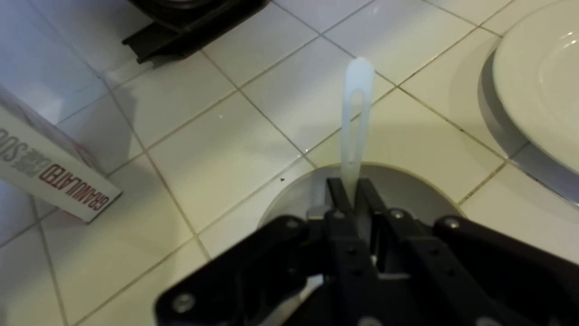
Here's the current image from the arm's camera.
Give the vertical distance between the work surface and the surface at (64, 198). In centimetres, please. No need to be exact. 4
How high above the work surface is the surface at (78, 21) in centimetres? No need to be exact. 7
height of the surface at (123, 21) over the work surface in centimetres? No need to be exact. 5
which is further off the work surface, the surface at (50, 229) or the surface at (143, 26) surface at (143, 26)
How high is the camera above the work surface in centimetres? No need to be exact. 24
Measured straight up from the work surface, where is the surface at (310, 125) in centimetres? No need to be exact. 0
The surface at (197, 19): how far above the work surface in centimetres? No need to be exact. 4
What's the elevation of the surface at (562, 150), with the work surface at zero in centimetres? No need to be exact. 2
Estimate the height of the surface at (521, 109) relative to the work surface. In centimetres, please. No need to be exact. 2
